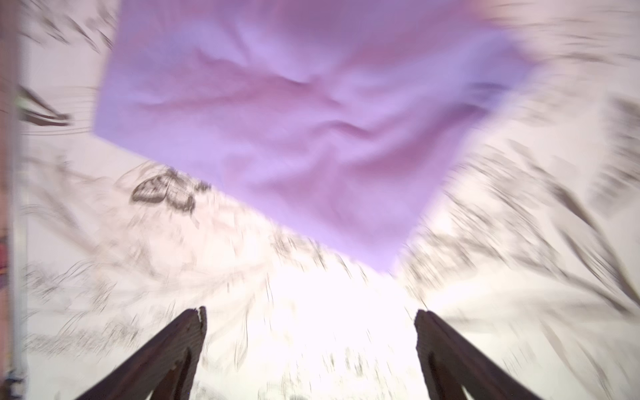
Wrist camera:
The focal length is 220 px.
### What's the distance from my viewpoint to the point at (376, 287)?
23.7 cm

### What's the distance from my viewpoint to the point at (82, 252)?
22.9 cm

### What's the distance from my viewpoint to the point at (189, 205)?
21.7 cm

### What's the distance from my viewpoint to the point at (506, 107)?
19.4 cm

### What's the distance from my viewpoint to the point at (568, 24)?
17.9 cm

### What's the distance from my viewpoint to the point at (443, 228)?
22.1 cm

